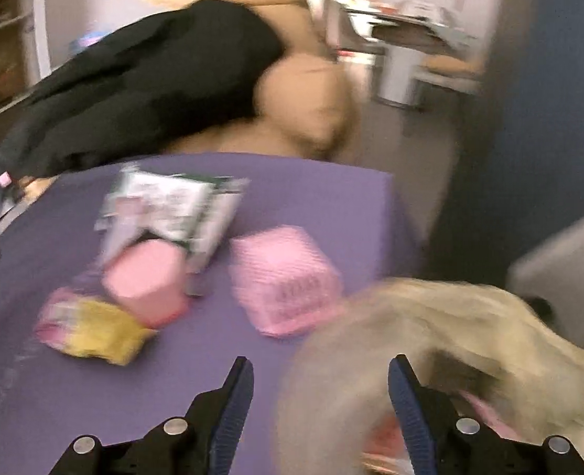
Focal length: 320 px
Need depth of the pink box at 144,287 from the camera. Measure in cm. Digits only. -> 20.7
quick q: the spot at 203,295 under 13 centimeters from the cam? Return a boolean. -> false
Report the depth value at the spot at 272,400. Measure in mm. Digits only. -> 174
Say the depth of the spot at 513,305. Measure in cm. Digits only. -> 19.2
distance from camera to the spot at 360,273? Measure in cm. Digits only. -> 25.7
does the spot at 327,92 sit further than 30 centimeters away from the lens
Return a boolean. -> true
